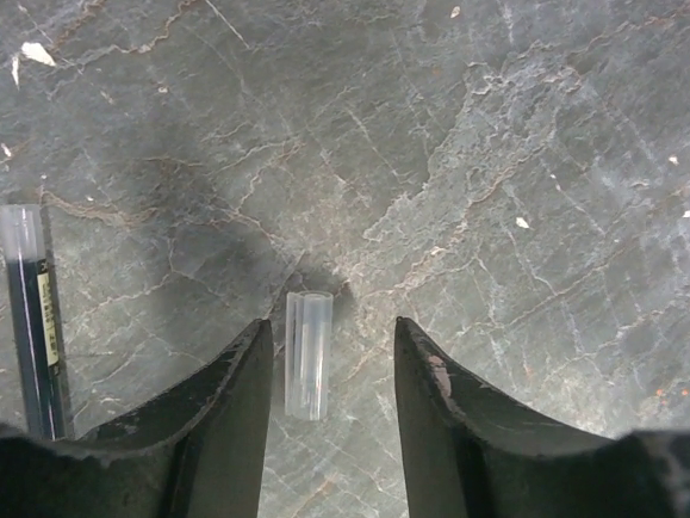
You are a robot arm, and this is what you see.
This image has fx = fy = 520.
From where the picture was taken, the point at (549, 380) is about 20 centimeters away.
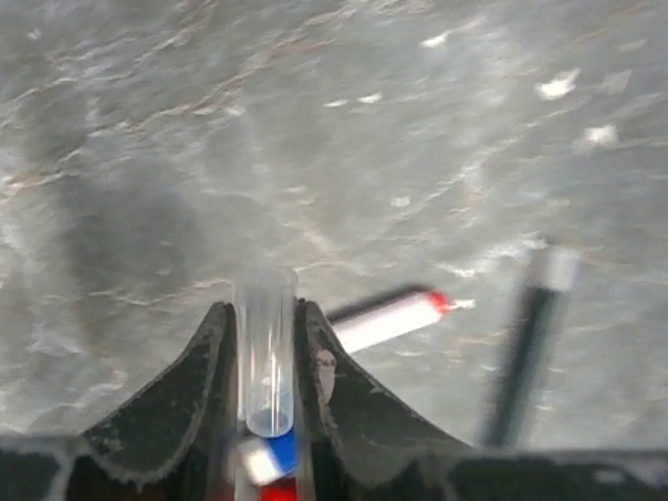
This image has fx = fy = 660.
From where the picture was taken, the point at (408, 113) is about 20 centimeters away.
